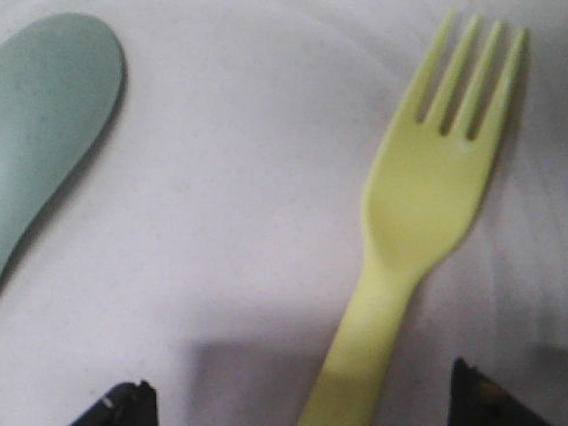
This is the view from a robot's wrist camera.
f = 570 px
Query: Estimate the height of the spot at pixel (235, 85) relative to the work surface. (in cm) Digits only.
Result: 0.0
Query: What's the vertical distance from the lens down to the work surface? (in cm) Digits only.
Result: 14.3
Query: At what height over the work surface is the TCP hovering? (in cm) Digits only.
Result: 2.8
